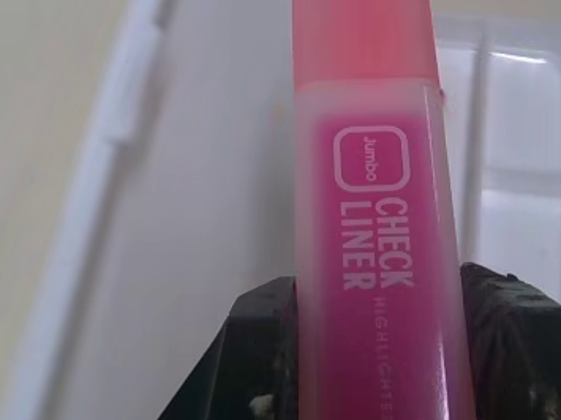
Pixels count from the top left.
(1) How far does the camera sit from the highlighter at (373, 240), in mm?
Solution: It's about 85 mm away.
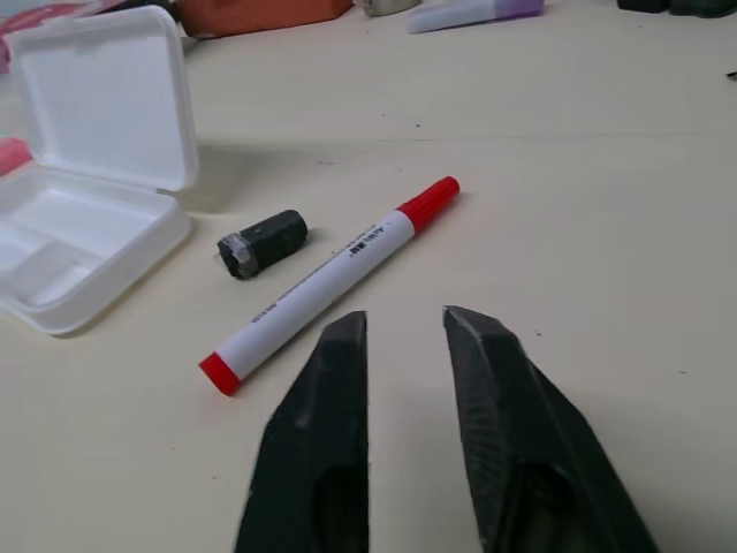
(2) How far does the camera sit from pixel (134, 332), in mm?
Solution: It's about 200 mm away.
